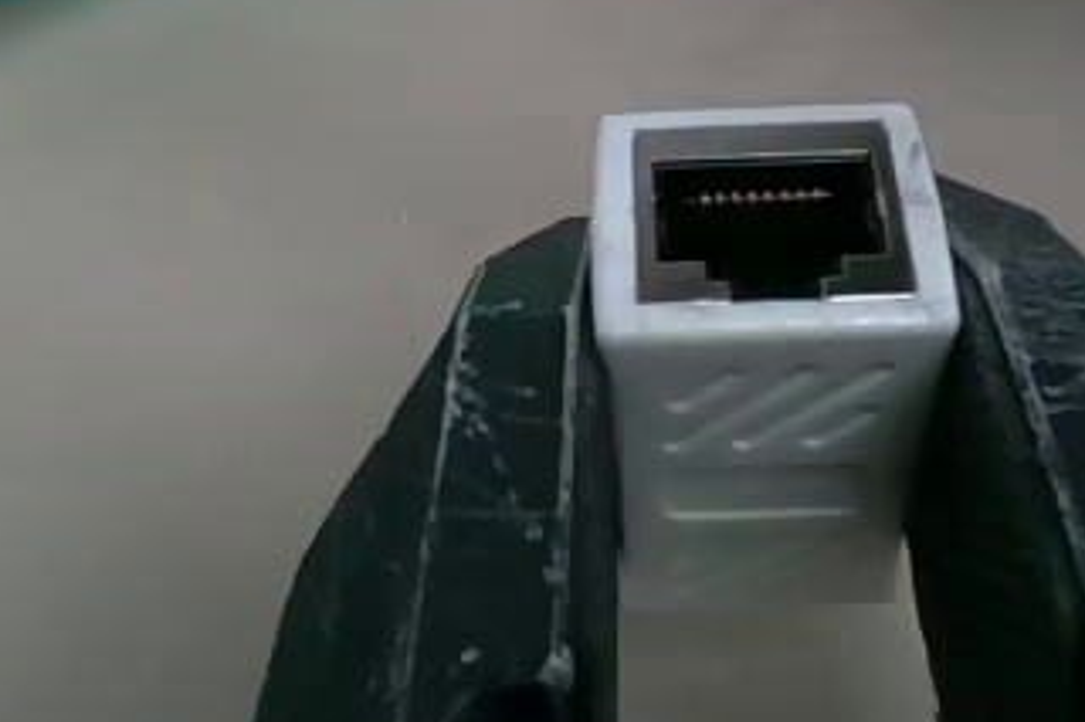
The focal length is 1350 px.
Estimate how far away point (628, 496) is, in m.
0.09
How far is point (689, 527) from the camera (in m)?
0.09
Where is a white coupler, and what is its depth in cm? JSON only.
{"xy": [767, 303], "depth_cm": 7.7}
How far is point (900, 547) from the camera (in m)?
0.09
